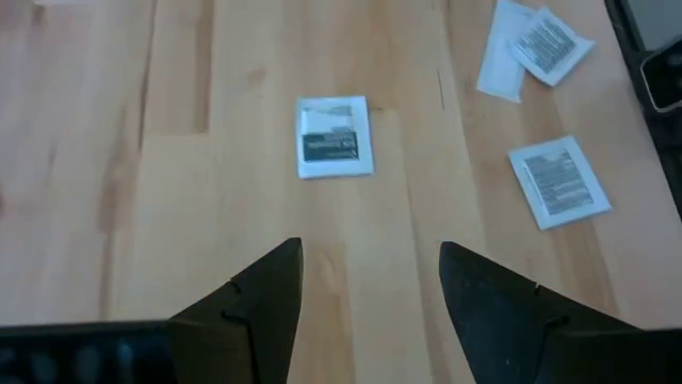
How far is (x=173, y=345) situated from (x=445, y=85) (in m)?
0.253

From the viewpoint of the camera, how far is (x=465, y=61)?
259mm

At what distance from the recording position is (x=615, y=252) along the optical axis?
0.224 meters

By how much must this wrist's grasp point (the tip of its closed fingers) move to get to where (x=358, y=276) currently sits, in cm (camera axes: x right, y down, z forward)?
(-0.1, 3.1, 10.2)

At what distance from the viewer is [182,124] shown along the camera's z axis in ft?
0.764

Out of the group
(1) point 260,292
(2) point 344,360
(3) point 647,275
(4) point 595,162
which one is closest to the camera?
(1) point 260,292

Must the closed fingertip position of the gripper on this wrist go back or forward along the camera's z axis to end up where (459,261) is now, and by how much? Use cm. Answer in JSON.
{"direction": "back", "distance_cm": 1.9}

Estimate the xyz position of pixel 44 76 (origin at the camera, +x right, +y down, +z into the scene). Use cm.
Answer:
(-20.8, -8.3, 23.7)

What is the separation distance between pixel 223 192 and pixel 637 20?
1.148ft

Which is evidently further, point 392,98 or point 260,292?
point 392,98

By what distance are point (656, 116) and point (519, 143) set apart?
0.102 metres

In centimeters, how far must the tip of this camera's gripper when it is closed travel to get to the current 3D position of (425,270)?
11.6

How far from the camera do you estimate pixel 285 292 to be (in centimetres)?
8.2

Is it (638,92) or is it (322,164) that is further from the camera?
(638,92)

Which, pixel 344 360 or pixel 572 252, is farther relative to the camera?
pixel 572 252

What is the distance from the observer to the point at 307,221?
0.718 ft

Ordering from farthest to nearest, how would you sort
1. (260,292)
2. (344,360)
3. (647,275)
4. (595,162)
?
1. (595,162)
2. (647,275)
3. (344,360)
4. (260,292)

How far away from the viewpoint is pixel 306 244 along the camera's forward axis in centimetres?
21.5

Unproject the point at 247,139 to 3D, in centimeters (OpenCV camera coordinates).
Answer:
(-6.5, -3.8, 23.2)

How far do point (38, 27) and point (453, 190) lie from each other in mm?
317

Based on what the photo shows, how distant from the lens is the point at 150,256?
8.18 inches

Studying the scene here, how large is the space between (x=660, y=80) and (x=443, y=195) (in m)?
0.176

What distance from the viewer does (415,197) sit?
22.7 centimetres

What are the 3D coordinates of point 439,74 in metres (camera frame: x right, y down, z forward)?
(0.071, -0.090, 0.255)

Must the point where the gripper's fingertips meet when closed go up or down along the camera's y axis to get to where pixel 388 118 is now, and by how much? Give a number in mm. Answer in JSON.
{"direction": "up", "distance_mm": 72}

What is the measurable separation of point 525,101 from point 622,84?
82mm

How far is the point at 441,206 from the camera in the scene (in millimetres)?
226
